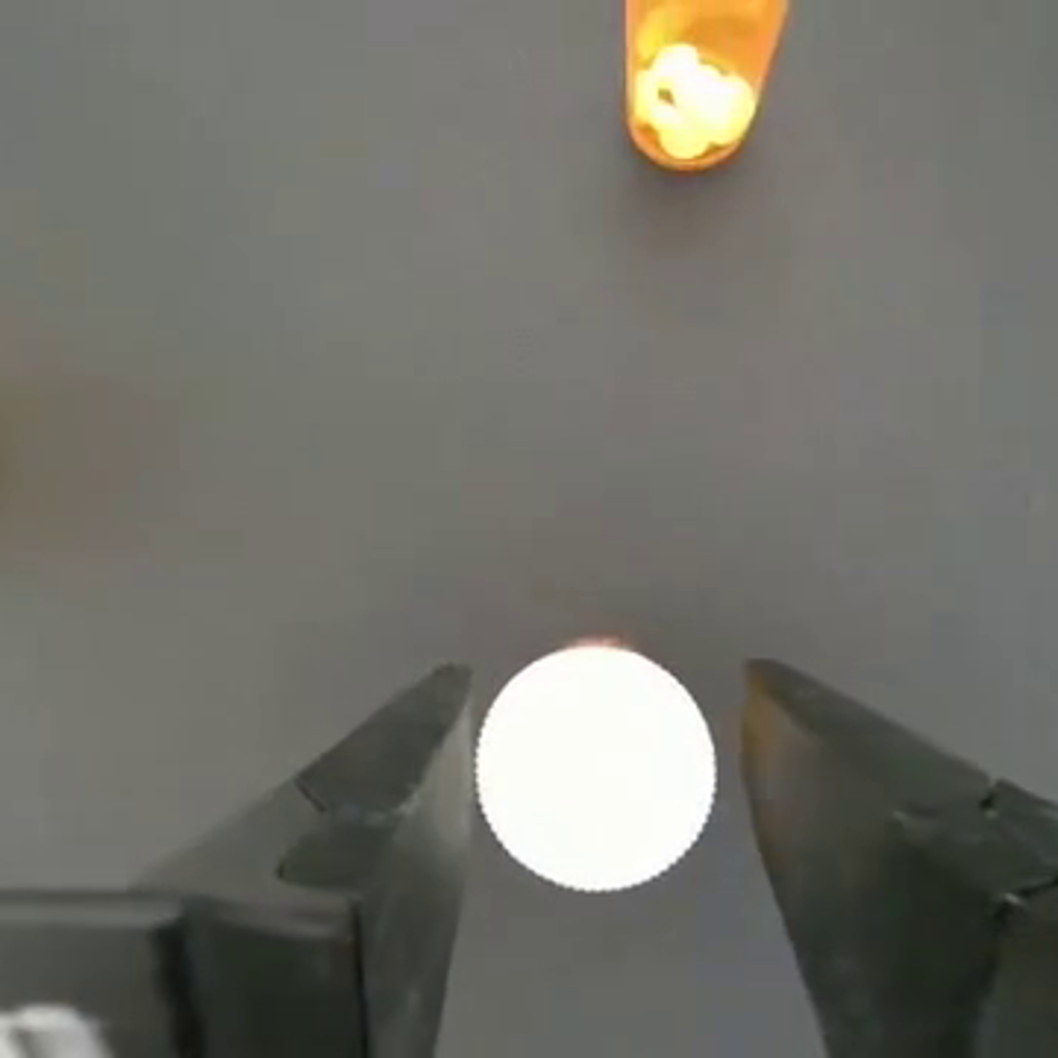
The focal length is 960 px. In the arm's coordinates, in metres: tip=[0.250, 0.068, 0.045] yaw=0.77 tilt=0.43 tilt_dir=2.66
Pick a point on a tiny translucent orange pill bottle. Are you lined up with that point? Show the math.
Tiny translucent orange pill bottle: pixel (595, 768)
Where the gripper would land: (606, 691)
Gap right in the image ≈ -0.002 m
Gap up in the image ≈ -0.009 m
Image right, in the arm's axes = (cos(yaw), sin(yaw)) = (cos(0.77), sin(0.77)) = (0.718, 0.696)
Image up, in the arm's axes = (-sin(yaw), cos(yaw)) = (-0.696, 0.718)
Move = gap right × image right + gap up × image up = -0.002 × (0.718, 0.696) + (-0.009) × (-0.696, 0.718) = (0.005, -0.008) m
Goal = tip + move = (0.250, 0.068) + (0.005, -0.008) = (0.255, 0.060) m
Length of the move = √(0.005² + (-0.008)²) = 0.009 m
Lined up (within 0.02 m)? 0.009 < 0.02, so yes
